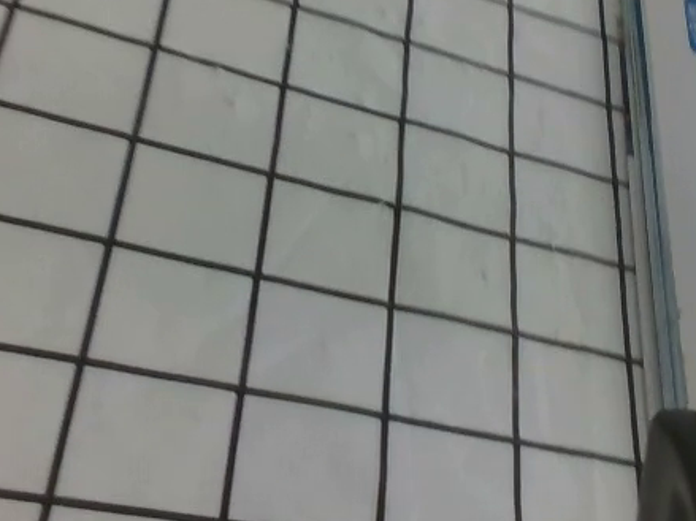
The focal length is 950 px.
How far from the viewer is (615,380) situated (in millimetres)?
351

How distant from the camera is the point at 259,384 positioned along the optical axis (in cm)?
29.8

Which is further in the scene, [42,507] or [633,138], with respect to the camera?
[633,138]

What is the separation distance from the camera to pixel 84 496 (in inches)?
10.43

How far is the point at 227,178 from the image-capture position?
1.070 feet

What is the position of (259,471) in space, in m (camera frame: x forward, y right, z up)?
(0.286, -0.026, -0.063)

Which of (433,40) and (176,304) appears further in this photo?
(433,40)

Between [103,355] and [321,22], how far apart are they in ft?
0.536

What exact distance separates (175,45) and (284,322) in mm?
111

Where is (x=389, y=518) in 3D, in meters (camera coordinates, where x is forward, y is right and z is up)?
(0.296, 0.013, -0.079)

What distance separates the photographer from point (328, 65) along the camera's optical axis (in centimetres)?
36.6

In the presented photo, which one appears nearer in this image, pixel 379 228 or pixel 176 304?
pixel 176 304

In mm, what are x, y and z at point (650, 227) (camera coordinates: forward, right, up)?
(385, 121, 13)

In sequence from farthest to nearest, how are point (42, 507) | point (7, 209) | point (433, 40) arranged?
point (433, 40) → point (7, 209) → point (42, 507)

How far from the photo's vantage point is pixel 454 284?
1.124 ft

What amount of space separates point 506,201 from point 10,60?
7.30 inches

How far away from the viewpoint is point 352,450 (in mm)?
301

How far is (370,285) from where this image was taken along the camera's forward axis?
329 millimetres

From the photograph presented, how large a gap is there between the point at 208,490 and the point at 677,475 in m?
0.197

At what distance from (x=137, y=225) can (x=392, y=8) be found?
0.501 ft

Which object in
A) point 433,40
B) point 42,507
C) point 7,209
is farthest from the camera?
point 433,40

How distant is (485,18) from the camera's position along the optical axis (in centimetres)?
41.0

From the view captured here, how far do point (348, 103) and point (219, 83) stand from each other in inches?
1.96
